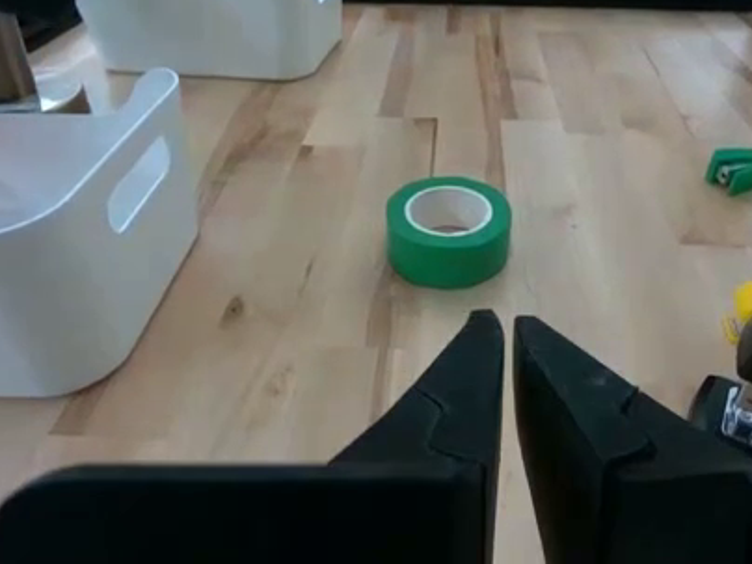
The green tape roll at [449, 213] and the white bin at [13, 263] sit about 18.7 centimeters from each other.
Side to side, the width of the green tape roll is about 5.6 centimeters.
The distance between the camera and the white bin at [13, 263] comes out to 18.6 centimeters.
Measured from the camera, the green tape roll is 31.4 centimeters away.
